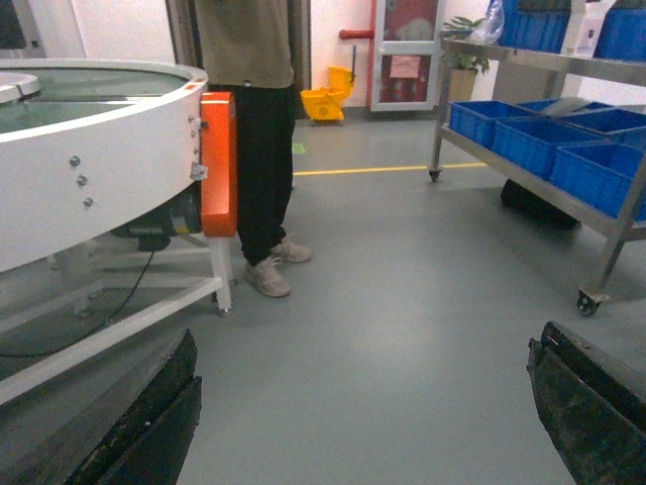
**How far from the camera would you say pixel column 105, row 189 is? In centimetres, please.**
90.2 centimetres

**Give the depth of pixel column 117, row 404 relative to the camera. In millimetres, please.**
72 millimetres

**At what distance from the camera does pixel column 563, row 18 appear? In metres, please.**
1.813 metres

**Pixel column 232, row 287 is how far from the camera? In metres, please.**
1.785 metres

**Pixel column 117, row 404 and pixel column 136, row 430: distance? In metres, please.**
0.007 metres

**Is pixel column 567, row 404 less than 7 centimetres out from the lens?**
No

